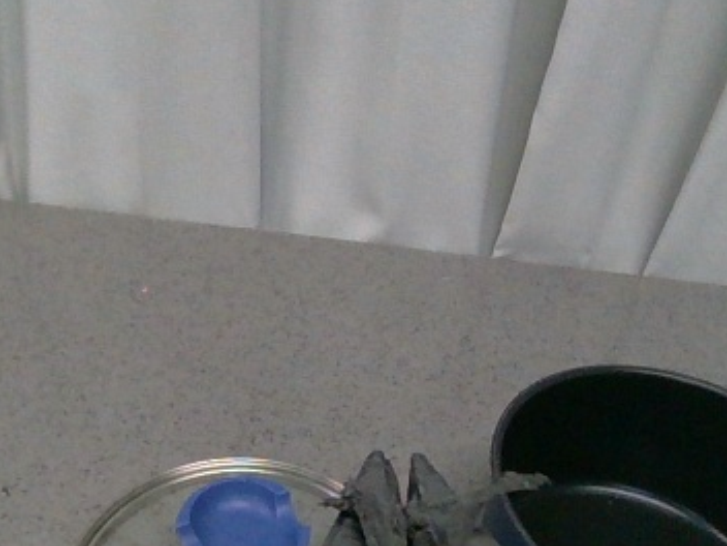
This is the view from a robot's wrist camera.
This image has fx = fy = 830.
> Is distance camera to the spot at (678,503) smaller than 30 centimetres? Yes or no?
no
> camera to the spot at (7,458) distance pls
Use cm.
around 44.9 centimetres
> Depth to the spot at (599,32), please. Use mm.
around 578 millimetres
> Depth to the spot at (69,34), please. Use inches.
around 24.8 inches
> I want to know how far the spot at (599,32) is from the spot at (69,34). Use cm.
around 38.8 centimetres
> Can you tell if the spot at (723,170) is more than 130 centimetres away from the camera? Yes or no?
no
